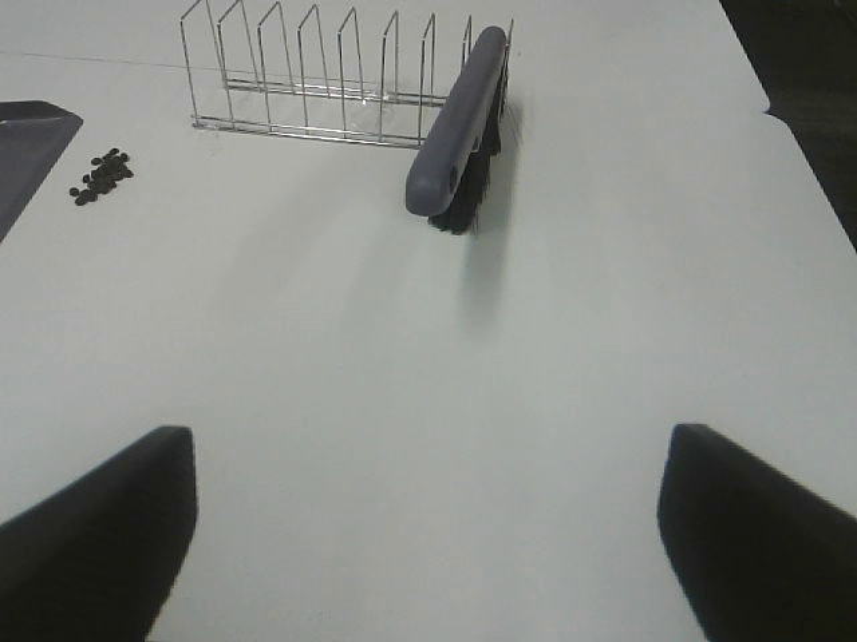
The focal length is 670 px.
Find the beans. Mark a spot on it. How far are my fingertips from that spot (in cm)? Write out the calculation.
Where the fingertips would meet: pixel (429, 471), depth ≈ 12.0 cm
Beans: pixel (101, 175), depth ≈ 59.6 cm
Ahead = object depth - fingertip depth = 59.6 - 12.0 = 47.6 cm
Right of the fingertips ≈ -28.9 cm
Down from the fingertips ≈ -13.9 cm
Straight-line distance = sqrt(ahead^2 + right^2 + down^2) = sqrt(47.6^2 + (-28.9)^2 + (-13.9)^2) = 57.4 cm
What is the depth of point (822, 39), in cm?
289.0
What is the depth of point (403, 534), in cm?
38.1
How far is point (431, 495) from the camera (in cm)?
39.8
